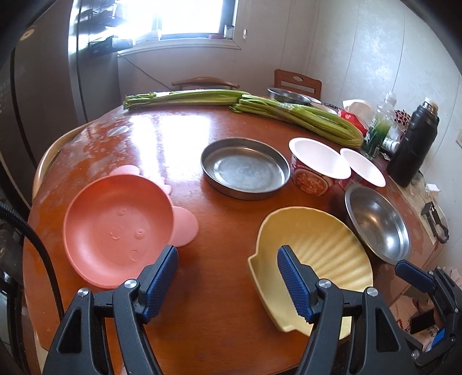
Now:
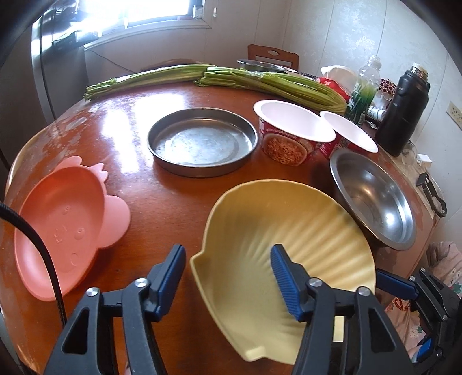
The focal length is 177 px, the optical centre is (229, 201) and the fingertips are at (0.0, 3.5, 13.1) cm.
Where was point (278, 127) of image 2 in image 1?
[307, 165]
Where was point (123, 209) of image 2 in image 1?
[191, 219]
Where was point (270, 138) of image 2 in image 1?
[300, 172]
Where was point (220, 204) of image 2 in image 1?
[266, 223]
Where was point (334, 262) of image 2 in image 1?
[342, 271]
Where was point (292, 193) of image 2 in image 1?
[315, 217]
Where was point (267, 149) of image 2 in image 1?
[296, 180]
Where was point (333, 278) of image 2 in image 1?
[341, 282]
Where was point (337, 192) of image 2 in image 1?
[348, 219]
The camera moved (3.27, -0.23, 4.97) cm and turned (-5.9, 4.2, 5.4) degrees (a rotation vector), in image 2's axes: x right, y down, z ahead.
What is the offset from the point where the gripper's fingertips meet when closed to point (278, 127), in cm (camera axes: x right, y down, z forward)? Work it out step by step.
Same point in image 1: (307, 165)
Lens distortion: too large to triangulate
Depth by eye ≈ 16.7 cm
Right of the camera ≈ 5.1 cm
Down from the camera ≈ -7.7 cm
From the fingertips = (right, down, depth) − fingertips = (5.1, -7.7, 16.7) − (0.0, 3.5, 13.1) = (5.1, -11.2, 3.6) cm
If I closed now, would that point be between the fingertips? no
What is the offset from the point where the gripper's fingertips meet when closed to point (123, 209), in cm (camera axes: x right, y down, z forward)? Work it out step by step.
Same point in image 1: (191, 219)
Lens distortion: too large to triangulate
Depth by eye ≈ 11.8 cm
Right of the camera ≈ -8.1 cm
Down from the camera ≈ 0.6 cm
From the fingertips = (right, down, depth) − fingertips = (-8.1, 0.6, 11.8) − (0.0, 3.5, 13.1) = (-8.1, -2.9, -1.3) cm
If I closed now, would that point be between the fingertips? no
